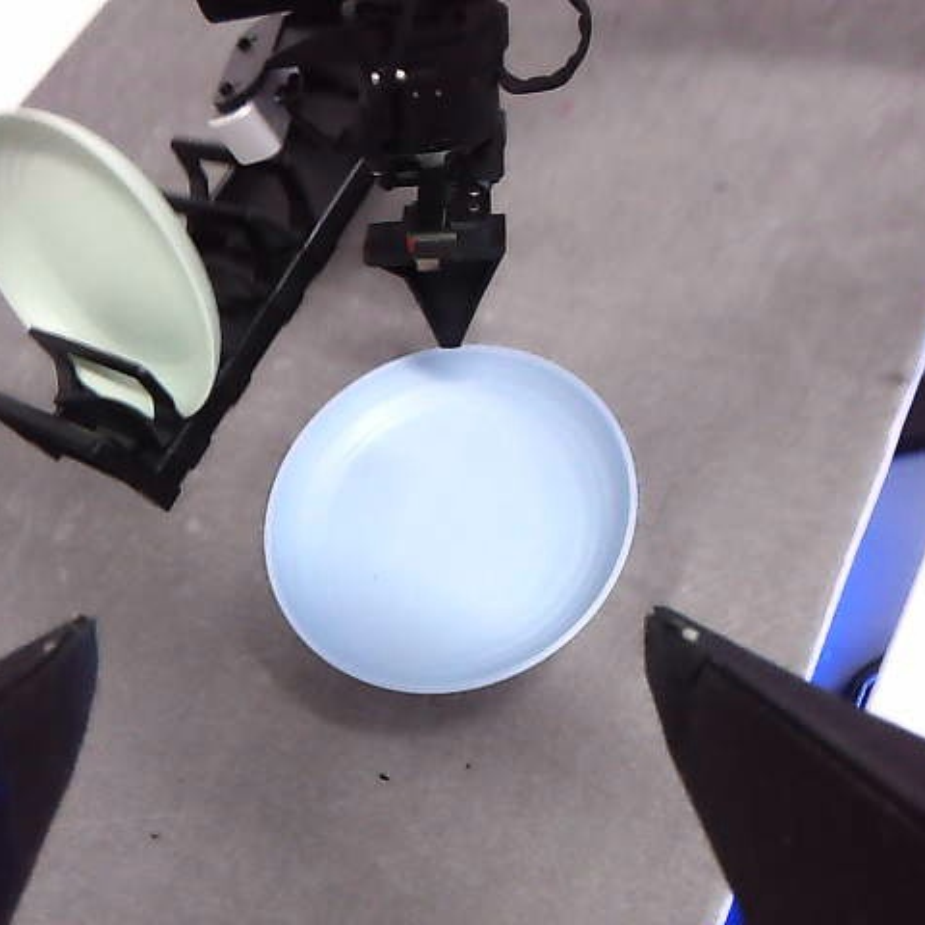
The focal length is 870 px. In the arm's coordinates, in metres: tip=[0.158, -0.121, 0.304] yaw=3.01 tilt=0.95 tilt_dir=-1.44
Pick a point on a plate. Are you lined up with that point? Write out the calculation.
Plate: at (449, 519)
Where the gripper would land if it went straight down: (619, 872)
Offset right in the image ≈ -0.062 m
Offset up in the image ≈ 0.177 m
Image right, in the arm's axes = (cos(yaw), sin(yaw)) = (cos(3.01), sin(3.01)) = (-0.991, 0.131)
Image up, in the arm's axes = (-sin(yaw), cos(yaw)) = (-0.131, -0.991)
Move = offset right × image right + offset up × image up = -0.062 × (-0.991, 0.131) + 0.177 × (-0.131, -0.991) = (0.038, -0.184) m
Goal = tip + move = (0.158, -0.121) + (0.038, -0.184) = (0.196, -0.305) m
Length of the move = √(0.038² + (-0.184)²) = 0.188 m
Lined up (within 0.02 m)? 0.188 ≥ 0.02, so no
